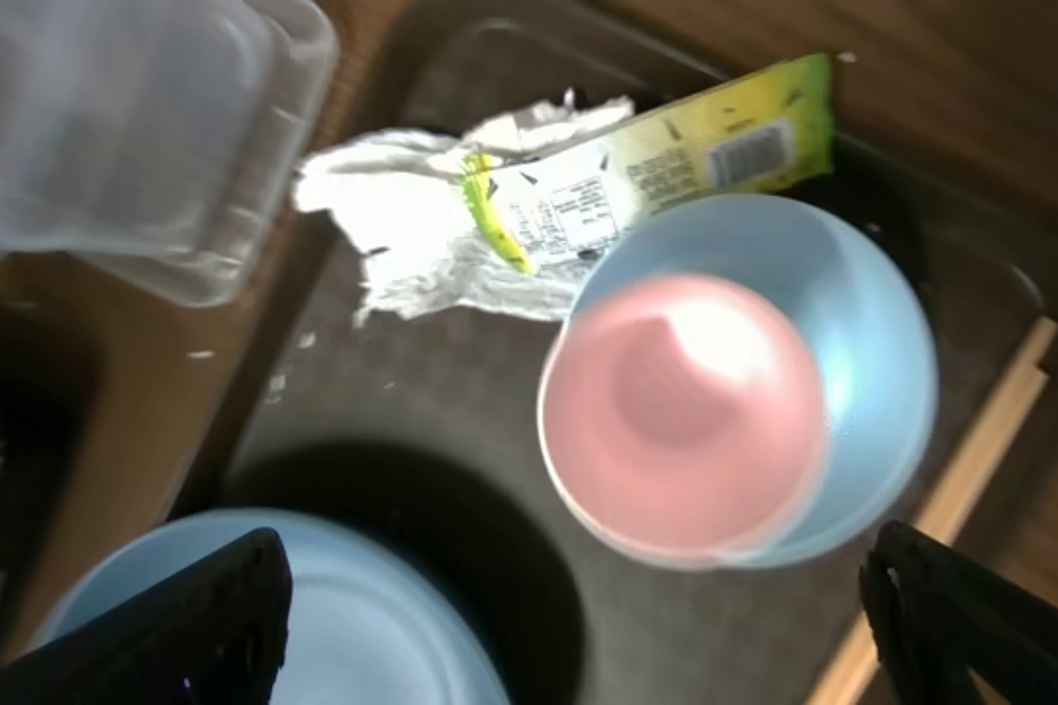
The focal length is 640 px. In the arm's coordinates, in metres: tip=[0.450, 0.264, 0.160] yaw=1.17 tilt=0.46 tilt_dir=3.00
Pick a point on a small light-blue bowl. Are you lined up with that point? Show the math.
Small light-blue bowl: pixel (866, 353)
Spot straight below the gripper: (603, 481)
Error right in the picture ≈ 0.089 m
Error up in the picture ≈ 0.037 m
Picture right, in the arm's axes = (cos(yaw), sin(yaw)) = (cos(1.17), sin(1.17)) = (0.390, 0.921)
Picture up, in the arm's axes = (-sin(yaw), cos(yaw)) = (-0.921, 0.390)
Move = error right * picture right + error up * picture up = 0.089 * (0.390, 0.921) + 0.037 * (-0.921, 0.390) = (0.001, 0.096) m
Goal = tip + move = (0.450, 0.264) + (0.001, 0.096) = (0.451, 0.360) m
Length of the move = sqrt(0.001^2 + 0.096^2) = 0.096 m
Lined up (within 0.02 m)? 0.096 >= 0.02, so no
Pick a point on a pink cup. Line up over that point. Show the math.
Pink cup: pixel (680, 410)
Spot straight below the gripper: (603, 481)
Error right in the picture ≈ 0.021 m
Error up in the picture ≈ 0.020 m
Picture right, in the arm's axes = (cos(yaw), sin(yaw)) = (cos(1.17), sin(1.17)) = (0.390, 0.921)
Picture up, in the arm's axes = (-sin(yaw), cos(yaw)) = (-0.921, 0.390)
Move = error right * picture right + error up * picture up = 0.021 * (0.390, 0.921) + 0.020 * (-0.921, 0.390) = (-0.010, 0.027) m
Goal = tip + move = (0.450, 0.264) + (-0.010, 0.027) = (0.440, 0.291) m
Length of the move = sqrt((-0.010)^2 + 0.027^2) = 0.029 m
Lined up already (within 0.02 m)? 0.029 >= 0.02, so no
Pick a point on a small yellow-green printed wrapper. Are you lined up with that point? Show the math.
Small yellow-green printed wrapper: pixel (690, 145)
Spot straight below the gripper: (603, 481)
Error right in the picture ≈ 0.027 m
Error up in the picture ≈ 0.108 m
Picture right, in the arm's axes = (cos(yaw), sin(yaw)) = (cos(1.17), sin(1.17)) = (0.390, 0.921)
Picture up, in the arm's axes = (-sin(yaw), cos(yaw)) = (-0.921, 0.390)
Move = error right * picture right + error up * picture up = 0.027 * (0.390, 0.921) + 0.108 * (-0.921, 0.390) = (-0.089, 0.067) m
Goal = tip + move = (0.450, 0.264) + (-0.089, 0.067) = (0.361, 0.331) m
Length of the move = sqrt((-0.089)^2 + 0.067^2) = 0.111 m
Lined up (within 0.02 m)? 0.111 >= 0.02, so no
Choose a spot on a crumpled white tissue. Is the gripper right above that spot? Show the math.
Crumpled white tissue: pixel (416, 216)
Spot straight below the gripper: (603, 481)
Error right in the picture ≈ -0.076 m
Error up in the picture ≈ 0.088 m
Picture right, in the arm's axes = (cos(yaw), sin(yaw)) = (cos(1.17), sin(1.17)) = (0.390, 0.921)
Picture up, in the arm's axes = (-sin(yaw), cos(yaw)) = (-0.921, 0.390)
Move = error right * picture right + error up * picture up = -0.076 * (0.390, 0.921) + 0.088 * (-0.921, 0.390) = (-0.111, -0.036) m
Goal = tip + move = (0.450, 0.264) + (-0.111, -0.036) = (0.339, 0.228) m
Length of the move = sqrt((-0.111)^2 + (-0.036)^2) = 0.117 m
Lined up (within 0.02 m)? 0.117 >= 0.02, so no
